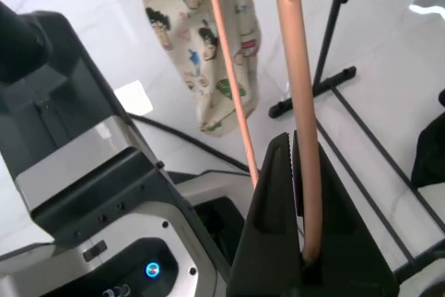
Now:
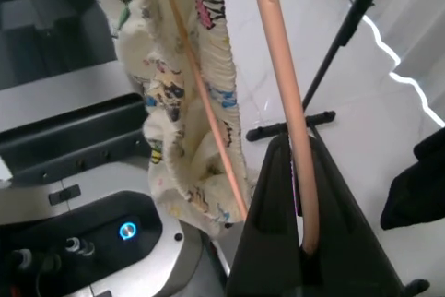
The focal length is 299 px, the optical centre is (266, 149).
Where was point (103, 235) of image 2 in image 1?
[134, 277]
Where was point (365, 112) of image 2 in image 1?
[388, 58]
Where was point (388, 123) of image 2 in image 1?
[416, 64]
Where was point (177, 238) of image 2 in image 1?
[192, 272]
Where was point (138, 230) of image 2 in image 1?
[160, 268]
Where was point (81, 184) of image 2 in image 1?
[106, 239]
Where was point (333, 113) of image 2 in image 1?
[353, 69]
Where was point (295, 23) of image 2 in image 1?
out of view
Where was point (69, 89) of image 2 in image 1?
[75, 157]
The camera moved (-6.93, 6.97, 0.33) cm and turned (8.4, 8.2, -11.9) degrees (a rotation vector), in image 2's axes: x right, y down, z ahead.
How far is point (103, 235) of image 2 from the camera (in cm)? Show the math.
In image 1: (134, 277)
Lens distortion: small
With the camera's turn undone = (134, 277) rotated by (-8.4, -8.2, 11.9) degrees = (33, 306)
Disparity in y = 306 − 235 = 71 px
Pixels from centre = 306 − 149 = 157 px
Depth = (focal length × move down − pixels from centre × move ahead) ÷ disparity = (299 × 6.97 − 157 × 0.33) ÷ 71 = (2084.03 − 51.81) ÷ 71 = 2032.22 ÷ 71 = 28.6 cm
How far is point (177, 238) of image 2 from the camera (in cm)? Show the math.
In image 1: (192, 272)
Lens distortion: small
With the camera's turn undone = (192, 272) rotated by (-8.4, -8.2, 11.9) degrees = (105, 310)
Disparity in x = 105 − 177 = -72 px
Pixels from centre = 105 − 266 = -161 px
Depth = (focal length × move right − pixels from centre × move ahead) ÷ disparity = (299 × (-6.93) − (-161) × 0.33) ÷ (-72) = (-2072.07 − (-53.13)) ÷ (-72) = -2018.94 ÷ (-72) = 28.0 cm
